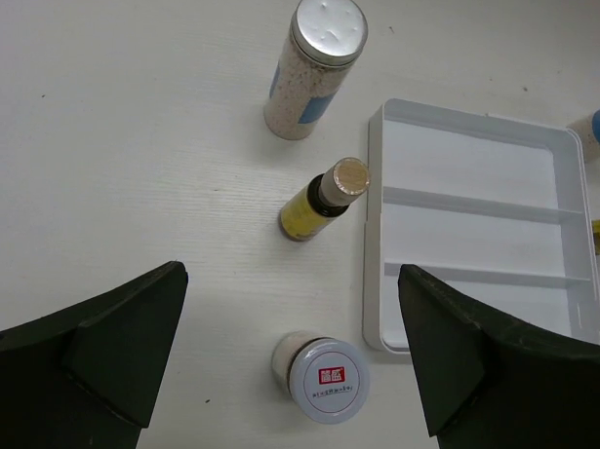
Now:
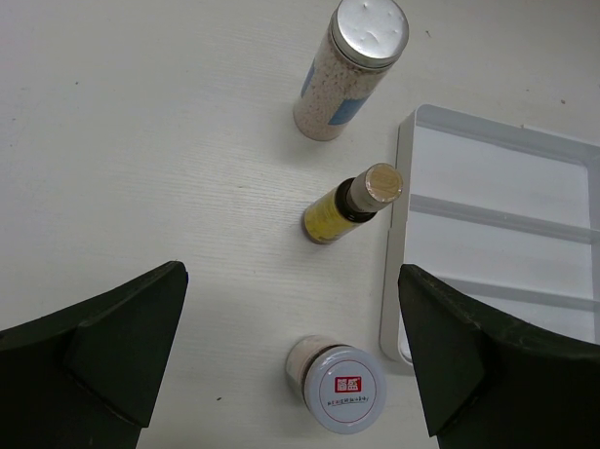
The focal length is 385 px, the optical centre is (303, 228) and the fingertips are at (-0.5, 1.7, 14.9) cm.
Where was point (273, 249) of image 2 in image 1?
[252, 250]
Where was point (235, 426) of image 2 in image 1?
[225, 426]
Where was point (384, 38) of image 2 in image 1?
[344, 36]
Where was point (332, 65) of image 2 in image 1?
[295, 65]
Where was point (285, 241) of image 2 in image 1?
[263, 240]
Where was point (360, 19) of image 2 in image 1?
[319, 19]
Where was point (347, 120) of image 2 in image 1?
[317, 118]
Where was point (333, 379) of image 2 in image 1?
[317, 371]
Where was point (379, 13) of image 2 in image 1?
[337, 12]
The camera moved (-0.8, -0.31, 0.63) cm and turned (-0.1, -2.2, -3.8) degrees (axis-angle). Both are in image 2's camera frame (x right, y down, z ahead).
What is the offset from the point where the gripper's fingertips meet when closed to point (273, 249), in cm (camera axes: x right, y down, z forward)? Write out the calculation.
Match in image 1: (252, 250)
Lens distortion: small
With the camera's turn undone = (252, 250) rotated by (0.1, 2.2, 3.8) degrees = (266, 246)
Shift in x = 266 − 273 = -7 px, too small to triangulate
Depth ≈ 38.0 cm
Right of the camera = (x − centre x) × depth ÷ focal length = (273 − 303) × 38.0 ÷ 385 = -3.0 cm
Down from the camera = (y − centre y) × depth ÷ focal length = (249 − 228) × 38.0 ÷ 385 = 2.1 cm
Offset = (right, down, depth) − fingertips = (-3.0, 2.1, 38.0) − (-0.5, 1.7, 14.9) = (-2.5, 0.4, 23.1) cm
Between the fingers? no
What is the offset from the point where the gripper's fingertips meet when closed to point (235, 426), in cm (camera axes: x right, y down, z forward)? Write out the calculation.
Match in image 1: (225, 426)
Lens distortion: small
With the camera's turn undone = (225, 426) rotated by (0.1, 2.2, 3.8) degrees = (228, 419)
Shift in x = 228 − 235 = -7 px, too small to triangulate
Depth ≈ 34.6 cm
Right of the camera ≈ -6.2 cm
Down from the camera ≈ 18.0 cm
Offset = (right, down, depth) − fingertips = (-6.2, 18.0, 34.6) − (-0.5, 1.7, 14.9) = (-5.7, 16.3, 19.7) cm
Between the fingers? no
